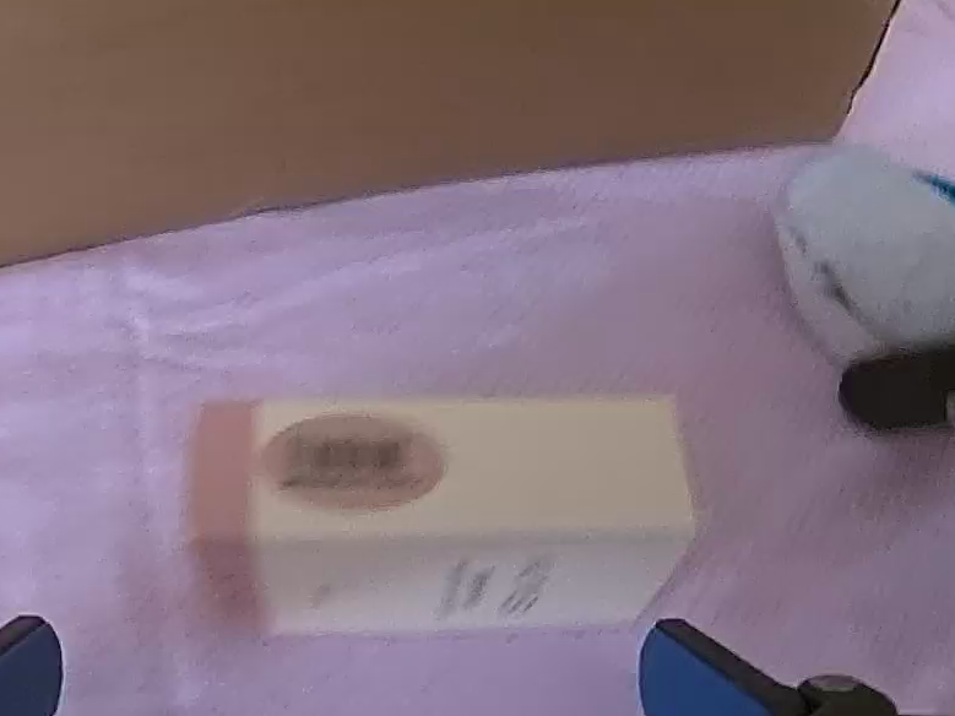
Operator: Does moving the glove to the image centre require decreasing its x-coordinate?
Robot: Yes.
Operator: Which edge of the photo, left or right, is the glove nearer to?
Robot: Right.
